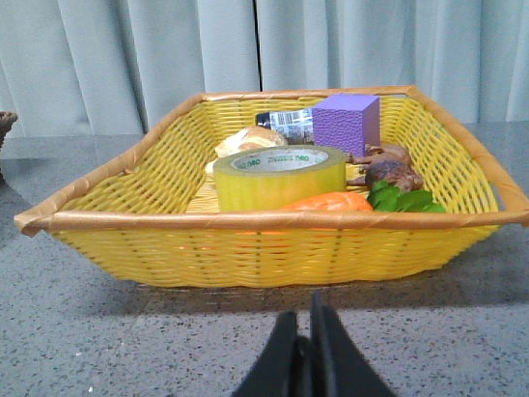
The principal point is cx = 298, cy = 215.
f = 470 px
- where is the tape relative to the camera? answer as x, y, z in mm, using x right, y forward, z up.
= [-15, 347, 30]
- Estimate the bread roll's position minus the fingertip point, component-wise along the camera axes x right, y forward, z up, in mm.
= [-53, 364, 108]
